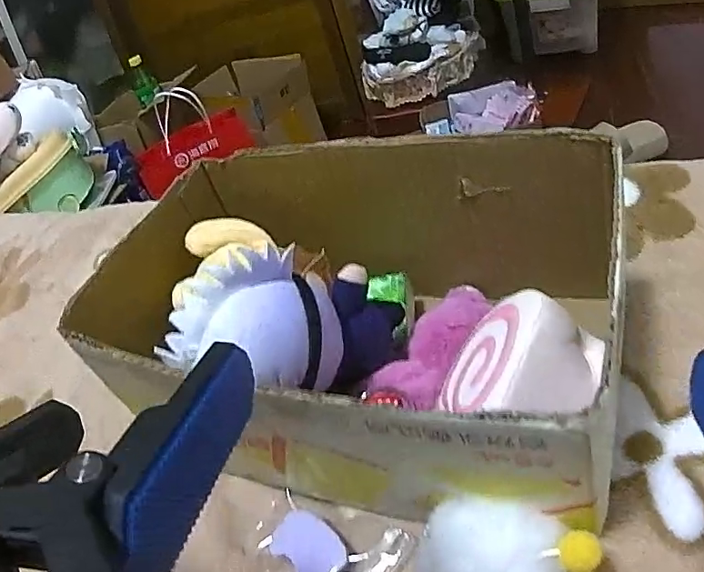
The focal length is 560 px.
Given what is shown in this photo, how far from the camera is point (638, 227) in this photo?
1.018 feet

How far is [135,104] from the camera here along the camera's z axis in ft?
4.092

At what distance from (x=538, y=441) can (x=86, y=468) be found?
0.116m

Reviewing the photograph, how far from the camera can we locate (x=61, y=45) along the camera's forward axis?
63.59 inches

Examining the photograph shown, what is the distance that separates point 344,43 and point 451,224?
114.8cm

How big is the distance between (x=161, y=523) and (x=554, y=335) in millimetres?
165

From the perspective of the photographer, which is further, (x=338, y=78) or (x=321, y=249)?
(x=338, y=78)

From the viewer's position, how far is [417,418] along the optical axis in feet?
0.520

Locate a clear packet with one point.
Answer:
[330, 552]

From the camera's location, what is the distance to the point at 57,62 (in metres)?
1.654

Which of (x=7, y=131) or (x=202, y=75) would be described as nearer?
(x=7, y=131)

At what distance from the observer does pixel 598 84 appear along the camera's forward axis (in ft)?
4.202

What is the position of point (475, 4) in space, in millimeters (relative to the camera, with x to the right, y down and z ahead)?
(314, -757, 1349)

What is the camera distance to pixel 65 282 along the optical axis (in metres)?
0.504

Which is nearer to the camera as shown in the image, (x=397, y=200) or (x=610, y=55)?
(x=397, y=200)

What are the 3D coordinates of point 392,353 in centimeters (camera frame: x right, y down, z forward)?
(1.8, 3.1, 25.4)

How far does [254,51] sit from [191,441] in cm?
152.7

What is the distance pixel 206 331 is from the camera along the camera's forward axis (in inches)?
8.07
